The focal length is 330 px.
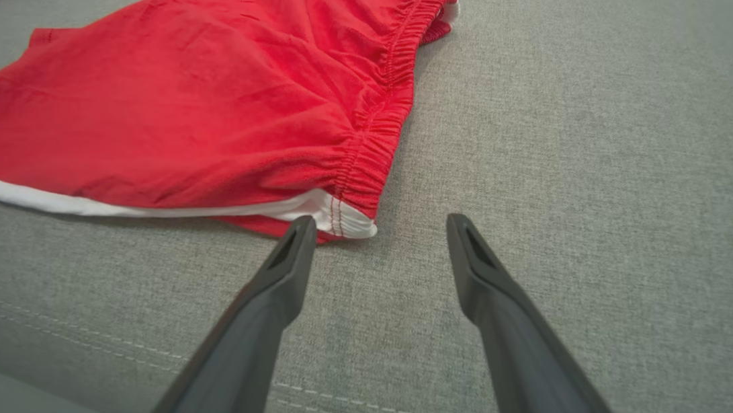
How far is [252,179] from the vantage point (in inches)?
5.81

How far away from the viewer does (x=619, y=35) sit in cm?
23.2

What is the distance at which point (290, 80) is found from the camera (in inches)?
6.75

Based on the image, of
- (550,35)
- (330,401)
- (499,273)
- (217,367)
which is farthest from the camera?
(550,35)

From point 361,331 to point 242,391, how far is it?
7.6 cm

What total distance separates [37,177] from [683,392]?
306mm

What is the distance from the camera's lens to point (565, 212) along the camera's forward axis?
0.152 m

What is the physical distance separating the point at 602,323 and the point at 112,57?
310mm

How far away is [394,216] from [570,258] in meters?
0.078

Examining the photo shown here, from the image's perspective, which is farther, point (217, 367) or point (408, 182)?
point (408, 182)

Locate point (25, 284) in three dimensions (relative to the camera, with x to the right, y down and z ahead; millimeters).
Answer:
(-164, 38, 153)

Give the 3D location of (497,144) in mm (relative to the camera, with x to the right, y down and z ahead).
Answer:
(69, -33, 172)

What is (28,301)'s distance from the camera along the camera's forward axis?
15.0 cm

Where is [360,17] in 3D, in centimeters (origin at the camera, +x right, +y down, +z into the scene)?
(-0.4, -12.0, 20.6)

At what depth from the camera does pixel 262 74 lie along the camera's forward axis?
0.172 meters

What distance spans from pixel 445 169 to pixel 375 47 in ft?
0.270

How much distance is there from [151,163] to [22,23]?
0.275m

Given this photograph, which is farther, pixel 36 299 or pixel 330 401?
pixel 36 299

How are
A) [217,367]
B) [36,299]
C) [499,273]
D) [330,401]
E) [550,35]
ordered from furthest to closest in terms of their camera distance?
[550,35]
[36,299]
[330,401]
[499,273]
[217,367]

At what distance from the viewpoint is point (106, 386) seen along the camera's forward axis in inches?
5.40

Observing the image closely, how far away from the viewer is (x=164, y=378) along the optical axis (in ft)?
0.438

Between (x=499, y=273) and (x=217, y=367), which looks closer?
(x=217, y=367)

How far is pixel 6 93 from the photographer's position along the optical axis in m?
0.189
